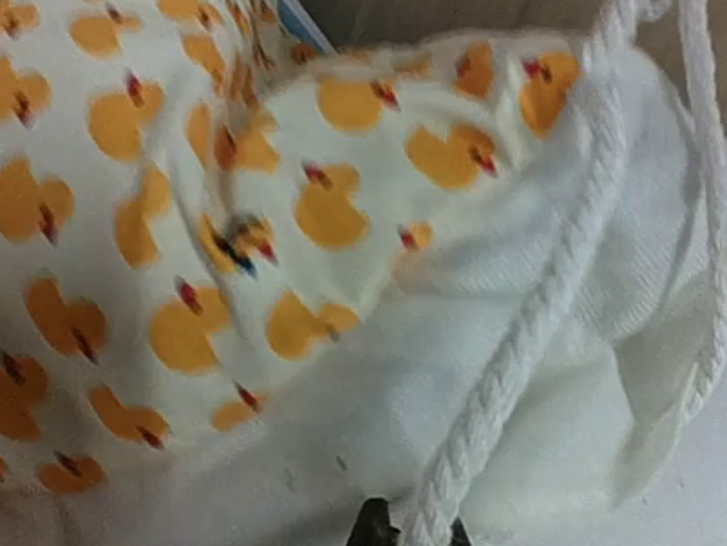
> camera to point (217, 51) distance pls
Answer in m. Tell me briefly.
The estimated depth of point (217, 51) from the camera is 0.120 m.
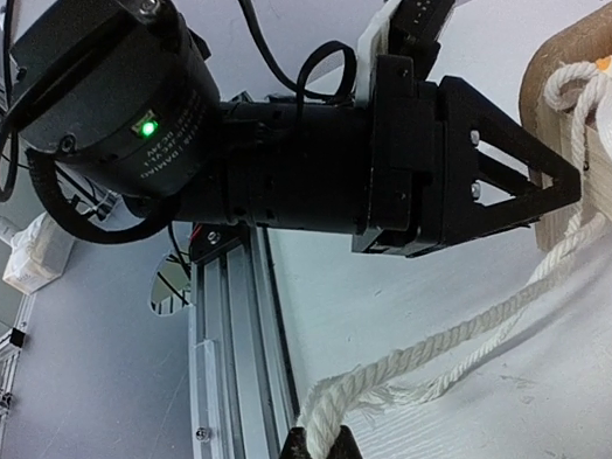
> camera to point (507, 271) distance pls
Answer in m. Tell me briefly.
The estimated depth of point (507, 271) from the camera is 0.248 m.
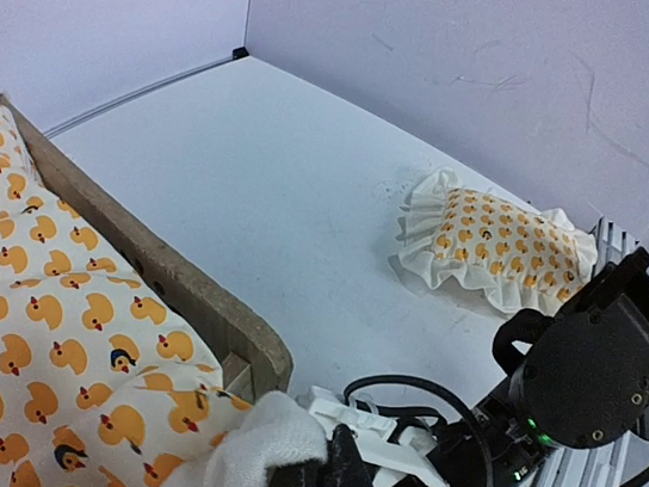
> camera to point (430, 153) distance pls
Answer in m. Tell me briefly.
The estimated depth of point (430, 153) from the camera is 0.590 m.
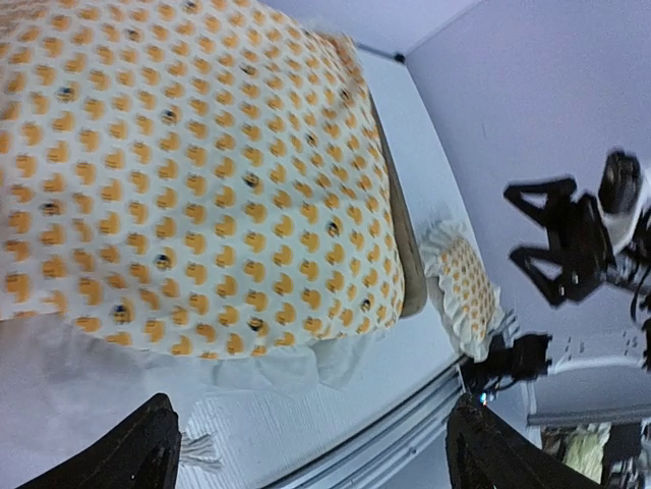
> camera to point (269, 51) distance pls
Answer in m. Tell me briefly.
The estimated depth of point (269, 51) from the camera is 0.276 m.
